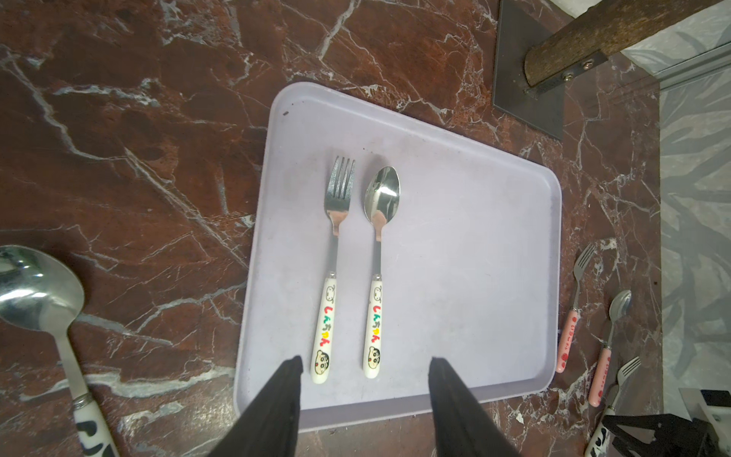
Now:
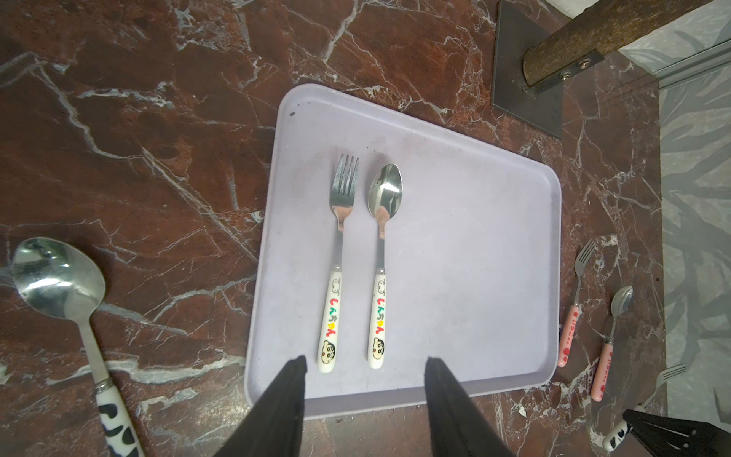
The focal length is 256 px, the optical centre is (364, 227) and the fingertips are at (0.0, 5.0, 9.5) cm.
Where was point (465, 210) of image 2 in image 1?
[464, 214]
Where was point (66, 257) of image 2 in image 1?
[39, 266]
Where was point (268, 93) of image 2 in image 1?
[260, 91]
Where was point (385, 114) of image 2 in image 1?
[383, 114]
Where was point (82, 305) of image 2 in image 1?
[59, 317]
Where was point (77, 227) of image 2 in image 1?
[53, 233]
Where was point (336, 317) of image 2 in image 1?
[330, 326]
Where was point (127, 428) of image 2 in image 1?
[107, 446]
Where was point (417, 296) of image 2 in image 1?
[414, 302]
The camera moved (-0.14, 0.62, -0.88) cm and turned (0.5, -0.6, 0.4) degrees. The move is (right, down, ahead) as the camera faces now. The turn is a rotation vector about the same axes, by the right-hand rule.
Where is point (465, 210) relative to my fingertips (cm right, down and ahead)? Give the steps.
Same point in image 1: (464, 214)
Lens distortion: small
Without the rotation = (464, 214) rotated by (-0.5, 0.6, -0.4) degrees = (467, 215)
Shift in y = 215 - 210 = 5 px, too small to triangulate
Estimated depth ≈ 30.1 cm
Right of the camera ≈ 11.9 cm
Down from the camera ≈ -1.8 cm
From the fingertips = (right, down, depth) - fingertips = (11.9, -1.8, 30.1) - (0.0, 5.0, 9.5) = (11.9, -6.8, 20.6) cm
Between the fingers? no
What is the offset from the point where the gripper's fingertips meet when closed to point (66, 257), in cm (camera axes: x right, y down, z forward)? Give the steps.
Same point in image 1: (39, 266)
Lens distortion: small
Without the rotation = (39, 266) rotated by (-0.5, 0.6, -0.4) degrees = (46, 270)
Shift in x = 46 - 66 = -20 px
Pixels from centre = 46 - 364 = -318 px
Depth = (focal length · move right - pixels from centre · move ahead) / shift = (256 · (-0.14) - (-318) · (-0.88)) / (-20) = (-35.84 - 279.84) / (-20) = -315.68 / (-20) = 15.8 cm
Right of the camera ≈ -18.4 cm
Down from the camera ≈ 1.7 cm
From the fingertips = (right, down, depth) - fingertips = (-18.4, 1.7, 15.8) - (0.0, 5.0, 9.5) = (-18.4, -3.3, 6.3) cm
Between the fingers? no
